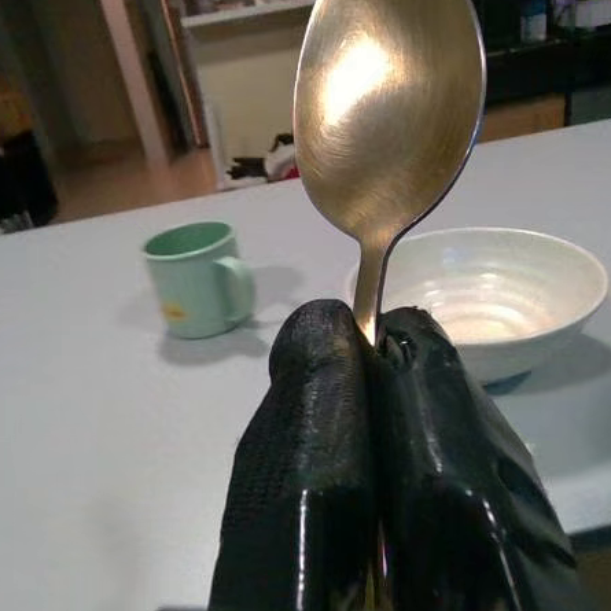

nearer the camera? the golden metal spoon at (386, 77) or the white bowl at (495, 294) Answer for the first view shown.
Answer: The golden metal spoon is the nearer one.
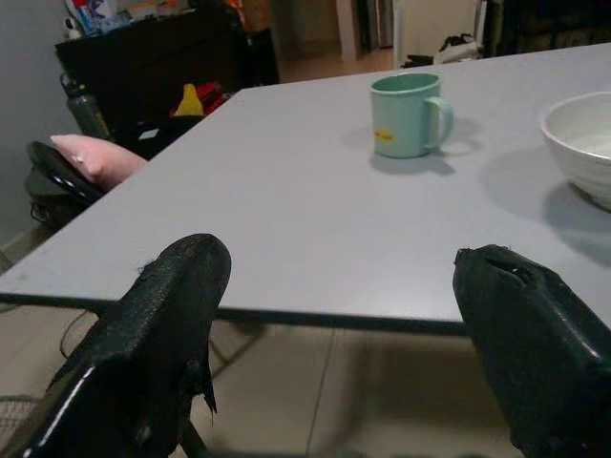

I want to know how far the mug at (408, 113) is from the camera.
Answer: Around 16.2in.
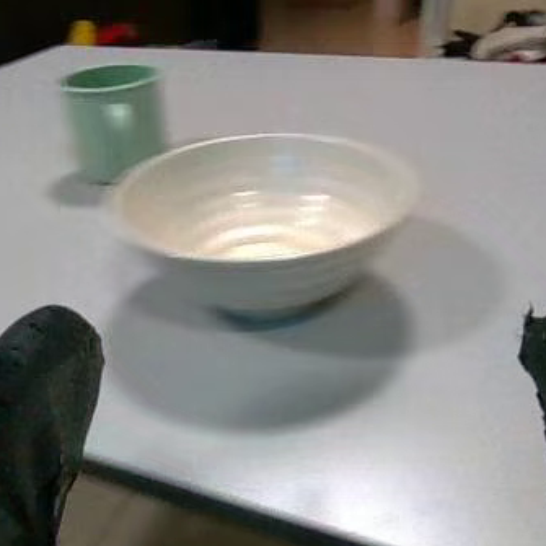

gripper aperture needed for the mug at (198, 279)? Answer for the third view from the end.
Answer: Roughly 2.9in.
